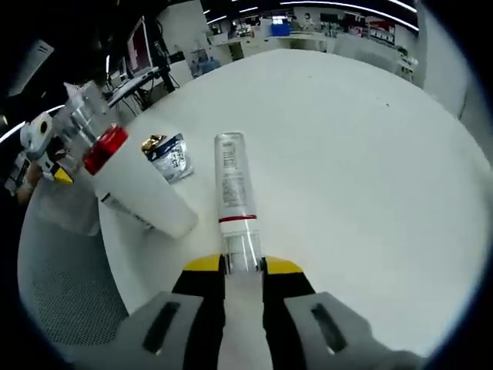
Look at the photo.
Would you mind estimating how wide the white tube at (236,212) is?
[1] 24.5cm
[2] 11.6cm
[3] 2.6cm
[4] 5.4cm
[3]
